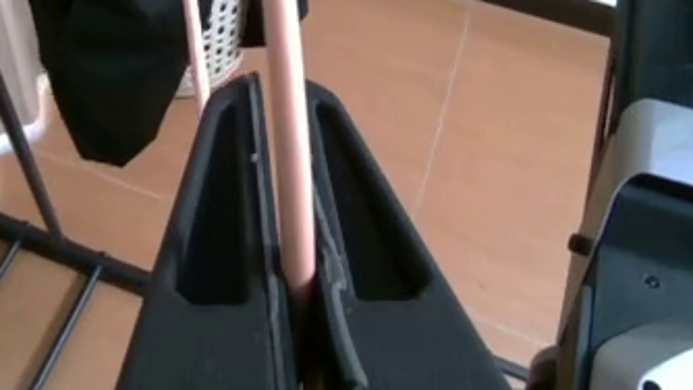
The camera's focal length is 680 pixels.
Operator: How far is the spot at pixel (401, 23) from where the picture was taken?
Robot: 1.7 meters
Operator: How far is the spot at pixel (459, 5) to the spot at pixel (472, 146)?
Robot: 0.4 meters
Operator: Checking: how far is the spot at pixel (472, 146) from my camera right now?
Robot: 1.5 meters
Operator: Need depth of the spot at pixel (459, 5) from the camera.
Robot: 1.7 meters
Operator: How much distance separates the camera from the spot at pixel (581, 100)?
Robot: 1.6 meters
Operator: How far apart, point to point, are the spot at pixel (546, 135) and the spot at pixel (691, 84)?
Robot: 1.2 meters
